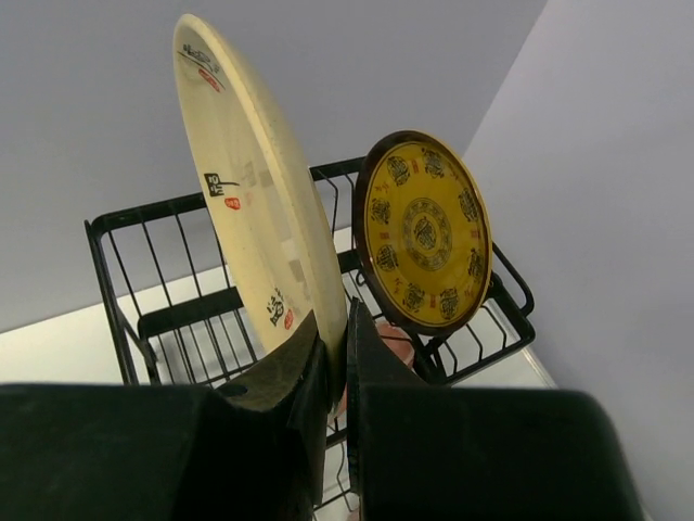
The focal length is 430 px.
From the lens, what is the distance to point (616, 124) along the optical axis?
0.429 meters

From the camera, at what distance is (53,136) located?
0.325 m

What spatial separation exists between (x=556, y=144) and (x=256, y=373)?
510mm

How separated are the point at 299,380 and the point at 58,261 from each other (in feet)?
1.501

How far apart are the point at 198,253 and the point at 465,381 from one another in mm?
375

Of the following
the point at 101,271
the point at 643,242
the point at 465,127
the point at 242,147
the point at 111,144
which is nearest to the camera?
the point at 242,147

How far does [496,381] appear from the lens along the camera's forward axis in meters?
0.556

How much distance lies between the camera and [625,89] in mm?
412

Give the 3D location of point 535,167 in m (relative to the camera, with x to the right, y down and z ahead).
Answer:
(0.226, -0.114, 0.533)

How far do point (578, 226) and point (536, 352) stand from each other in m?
0.210

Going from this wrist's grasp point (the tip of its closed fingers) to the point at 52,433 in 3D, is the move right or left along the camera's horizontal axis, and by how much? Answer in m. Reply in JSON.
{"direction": "left", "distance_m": 0.018}

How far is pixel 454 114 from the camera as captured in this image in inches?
21.42

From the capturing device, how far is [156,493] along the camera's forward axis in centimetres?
2.9

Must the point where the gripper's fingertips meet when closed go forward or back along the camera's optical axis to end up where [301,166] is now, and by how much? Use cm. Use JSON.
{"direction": "back", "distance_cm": 4.1}

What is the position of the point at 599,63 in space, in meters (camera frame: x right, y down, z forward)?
(0.246, -0.197, 0.426)

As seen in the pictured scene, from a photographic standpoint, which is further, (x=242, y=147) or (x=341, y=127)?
(x=341, y=127)

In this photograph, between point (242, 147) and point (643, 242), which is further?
point (643, 242)

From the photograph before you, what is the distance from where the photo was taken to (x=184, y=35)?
145 mm

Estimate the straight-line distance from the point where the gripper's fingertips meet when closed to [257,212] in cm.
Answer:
8.1

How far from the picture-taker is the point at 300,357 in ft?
0.307

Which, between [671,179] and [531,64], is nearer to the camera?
[671,179]

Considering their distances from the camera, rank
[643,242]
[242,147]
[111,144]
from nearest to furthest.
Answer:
[242,147], [111,144], [643,242]

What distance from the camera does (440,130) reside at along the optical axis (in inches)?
22.03

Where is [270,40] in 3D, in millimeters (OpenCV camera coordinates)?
(-69, -177, 344)

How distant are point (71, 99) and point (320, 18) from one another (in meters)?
0.201

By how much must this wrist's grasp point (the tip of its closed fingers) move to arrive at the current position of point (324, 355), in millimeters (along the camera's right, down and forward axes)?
(-2, 5, -47)

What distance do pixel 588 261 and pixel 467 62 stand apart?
0.271 metres
